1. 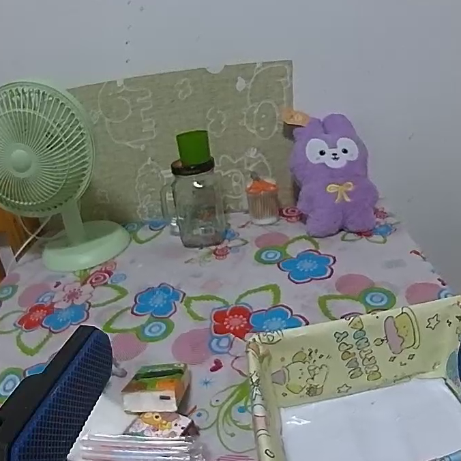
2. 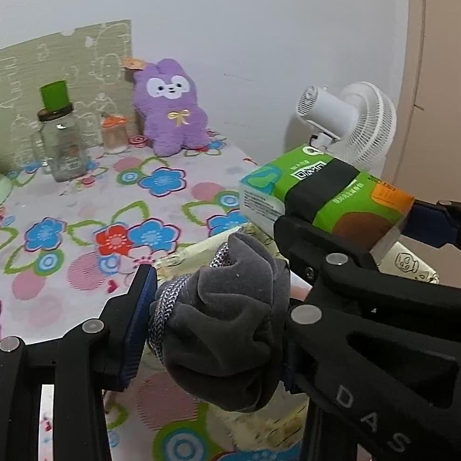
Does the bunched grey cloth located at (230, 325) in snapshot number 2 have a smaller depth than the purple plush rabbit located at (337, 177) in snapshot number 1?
yes
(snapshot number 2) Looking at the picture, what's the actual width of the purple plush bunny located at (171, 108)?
about 13.4 cm
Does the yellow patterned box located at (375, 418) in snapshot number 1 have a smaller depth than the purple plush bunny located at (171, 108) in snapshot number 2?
yes
